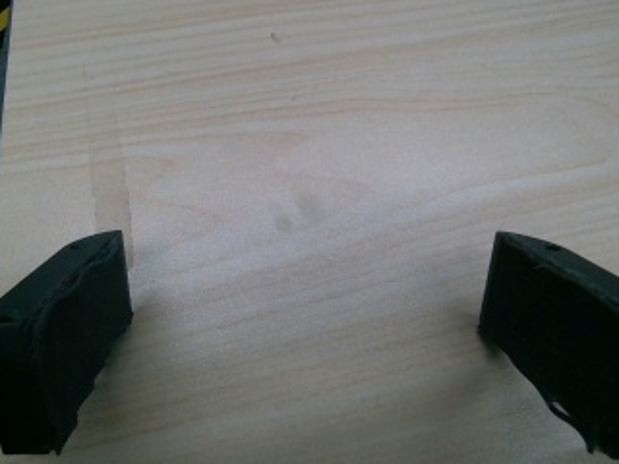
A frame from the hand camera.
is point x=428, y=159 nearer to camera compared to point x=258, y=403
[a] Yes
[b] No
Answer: b
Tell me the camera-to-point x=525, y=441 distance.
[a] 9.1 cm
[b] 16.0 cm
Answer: a
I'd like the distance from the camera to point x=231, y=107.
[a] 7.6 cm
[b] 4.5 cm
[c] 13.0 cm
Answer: c
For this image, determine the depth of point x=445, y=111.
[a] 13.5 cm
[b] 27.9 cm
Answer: a
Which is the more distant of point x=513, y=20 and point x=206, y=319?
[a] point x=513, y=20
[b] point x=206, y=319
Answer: a
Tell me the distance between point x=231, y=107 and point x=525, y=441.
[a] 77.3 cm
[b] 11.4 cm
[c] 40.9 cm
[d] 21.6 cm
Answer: b
